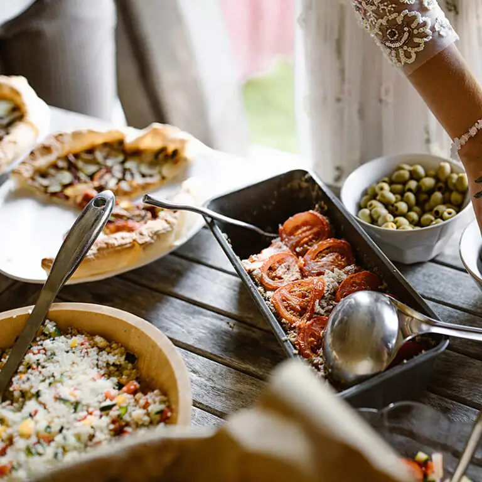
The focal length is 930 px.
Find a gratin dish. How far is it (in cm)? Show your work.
Location: (366, 252)
Endpoints: (248, 186), (425, 388)
Apparent span = √((425 - 248)² + (388 - 186)²) = 269 px
True span ≈ 27.8 cm
Distance = focal length × true span / apparent span = 930 × 27.8 / 269 = 96.1 cm
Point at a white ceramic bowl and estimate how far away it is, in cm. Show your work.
Location: (403, 239)
Endpoints: (356, 169), (444, 248)
Apparent span = √((444 - 356)² + (248 - 169)²) = 118 px
True span ≈ 12.5 cm
Distance = focal length × true span / apparent span = 930 × 12.5 / 118 = 98.5 cm
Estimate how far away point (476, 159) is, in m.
0.915
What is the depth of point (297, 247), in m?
0.977
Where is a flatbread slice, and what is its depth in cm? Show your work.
Location: (105, 162)
Endpoints: (11, 176), (193, 149)
Apparent span = √((193 - 11)² + (176 - 149)²) = 184 px
True span ≈ 23.2 cm
Distance = focal length × true span / apparent span = 930 × 23.2 / 184 = 117.3 cm
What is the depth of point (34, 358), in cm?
87.0
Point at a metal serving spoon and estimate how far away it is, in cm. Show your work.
Location: (204, 213)
Endpoints: (142, 198), (277, 234)
Apparent span = √((277 - 142)² + (234 - 198)²) = 140 px
True span ≈ 14.5 cm
Distance = focal length × true span / apparent span = 930 × 14.5 / 140 = 96.3 cm
